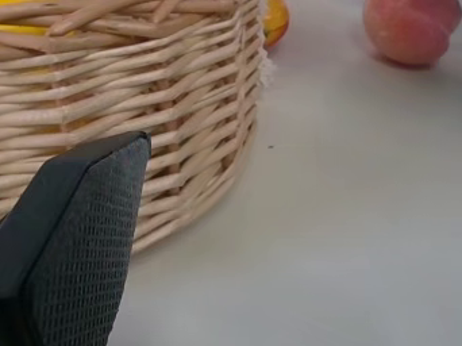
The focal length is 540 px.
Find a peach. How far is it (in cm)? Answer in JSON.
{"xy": [412, 15], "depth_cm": 34.1}
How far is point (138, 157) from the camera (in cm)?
10.0
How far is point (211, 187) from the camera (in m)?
0.213
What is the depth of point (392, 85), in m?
0.356
